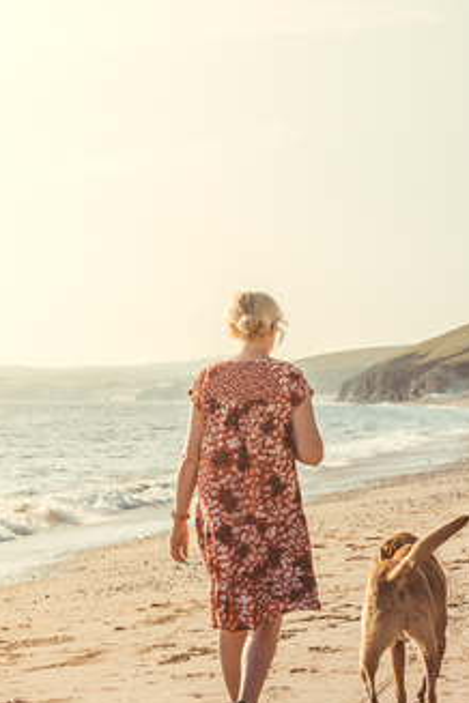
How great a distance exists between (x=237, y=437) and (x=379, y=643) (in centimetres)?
121

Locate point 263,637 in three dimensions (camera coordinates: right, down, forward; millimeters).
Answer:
(142, 1403, 5552)

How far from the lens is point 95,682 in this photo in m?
7.25

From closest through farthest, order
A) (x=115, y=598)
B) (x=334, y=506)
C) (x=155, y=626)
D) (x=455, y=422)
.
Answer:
(x=155, y=626)
(x=115, y=598)
(x=334, y=506)
(x=455, y=422)

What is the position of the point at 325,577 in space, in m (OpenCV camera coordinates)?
(0.88, 2.17, 10.91)

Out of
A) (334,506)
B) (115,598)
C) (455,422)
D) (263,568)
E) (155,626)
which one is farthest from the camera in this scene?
(455,422)

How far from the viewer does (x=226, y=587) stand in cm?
561

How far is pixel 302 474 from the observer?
27.1m

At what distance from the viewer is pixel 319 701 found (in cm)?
645

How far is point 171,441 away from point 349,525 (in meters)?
37.9

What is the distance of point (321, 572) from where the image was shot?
36.9 ft

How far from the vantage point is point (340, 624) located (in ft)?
27.8

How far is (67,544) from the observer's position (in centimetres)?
1661

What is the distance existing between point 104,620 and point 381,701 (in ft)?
12.4

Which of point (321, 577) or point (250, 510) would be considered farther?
point (321, 577)

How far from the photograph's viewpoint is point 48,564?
569 inches

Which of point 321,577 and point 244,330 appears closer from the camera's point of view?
point 244,330

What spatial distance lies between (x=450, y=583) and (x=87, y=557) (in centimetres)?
625

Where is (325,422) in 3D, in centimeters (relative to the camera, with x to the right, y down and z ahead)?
(544, 429, 6849)

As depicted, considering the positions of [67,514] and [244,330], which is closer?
[244,330]

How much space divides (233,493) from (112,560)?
8894 millimetres

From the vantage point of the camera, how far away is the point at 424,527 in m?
15.1

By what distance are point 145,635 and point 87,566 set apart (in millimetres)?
5124
